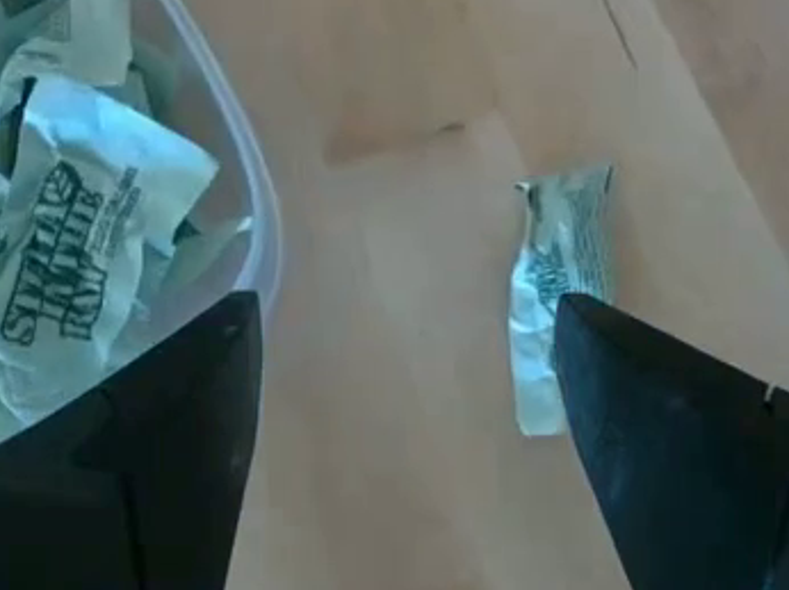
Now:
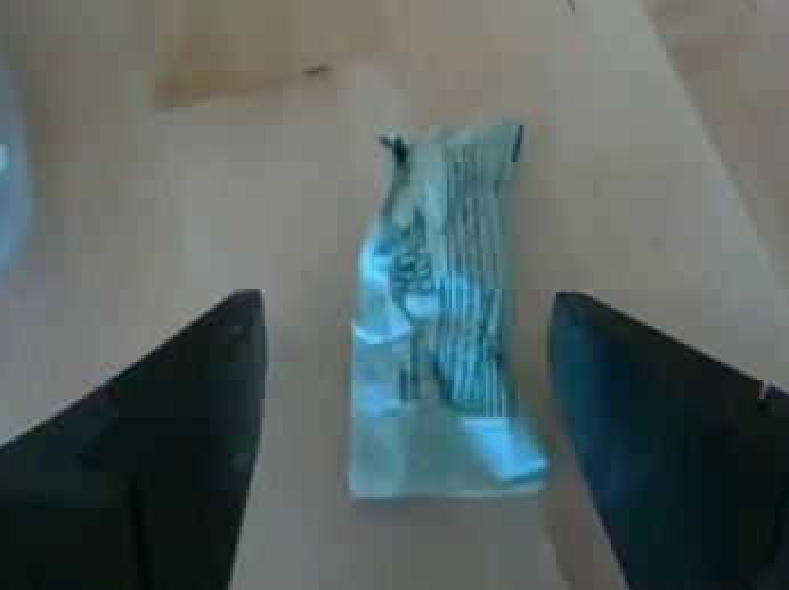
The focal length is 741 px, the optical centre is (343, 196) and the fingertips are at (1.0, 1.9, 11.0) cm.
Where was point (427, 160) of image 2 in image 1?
[554, 202]
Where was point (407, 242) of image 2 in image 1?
[549, 264]
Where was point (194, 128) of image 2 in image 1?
[364, 180]
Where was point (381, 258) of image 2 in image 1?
[529, 275]
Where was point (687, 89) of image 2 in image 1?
[719, 128]
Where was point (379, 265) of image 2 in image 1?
[527, 279]
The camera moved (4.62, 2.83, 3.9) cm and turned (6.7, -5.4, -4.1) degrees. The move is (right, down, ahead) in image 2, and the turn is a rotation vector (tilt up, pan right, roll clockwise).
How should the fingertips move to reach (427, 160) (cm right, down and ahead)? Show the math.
Match in image 1: (554, 202)
Lens distortion: small
With the camera's turn undone = (554, 202) rotated by (-6.7, 5.4, 4.1) degrees = (630, 309)
Shift in x = 630 − 427 = 203 px
Pixels from centre = 630 − 343 = 287 px
Depth = (focal length × move right − pixels from centre × move ahead) ÷ shift = (741 × 4.62 − 287 × 3.9) ÷ 203 = (3423.42 − 1119.3) ÷ 203 = 2304.12 ÷ 203 = 11.4 cm
Right of the camera = (x − centre x) × depth ÷ focal length = (427 − 343) × 11.4 ÷ 741 = 1.3 cm
Down from the camera = (y − centre y) × depth ÷ focal length = (160 − 196) × 11.4 ÷ 741 = -0.6 cm
Offset = (right, down, depth) − fingertips = (1.3, -0.6, 11.4) − (1.0, 1.9, 11.0) = (0.3, -2.5, 0.4) cm
If I closed now, would that point be between the fingertips? no
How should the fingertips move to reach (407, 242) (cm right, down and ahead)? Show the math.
Match in image 1: (549, 264)
Lens distortion: small
With the camera's turn undone = (549, 264) rotated by (-6.7, 5.4, 4.1) degrees = (622, 374)
Shift in x = 622 − 407 = 215 px
Pixels from centre = 622 − 343 = 279 px
Depth = (focal length × move right − pixels from centre × move ahead) ÷ shift = (741 × 4.62 − 279 × 3.9) ÷ 215 = (3423.42 − 1088.1) ÷ 215 = 2335.32 ÷ 215 = 10.9 cm
Right of the camera = (x − centre x) × depth ÷ focal length = (407 − 343) × 10.9 ÷ 741 = 0.9 cm
Down from the camera = (y − centre y) × depth ÷ focal length = (242 − 196) × 10.9 ÷ 741 = 0.7 cm
Offset = (right, down, depth) − fingertips = (0.9, 0.7, 10.9) − (1.0, 1.9, 11.0) = (-0.1, -1.2, -0.1) cm
If I closed now, would that point be between the fingertips? maybe
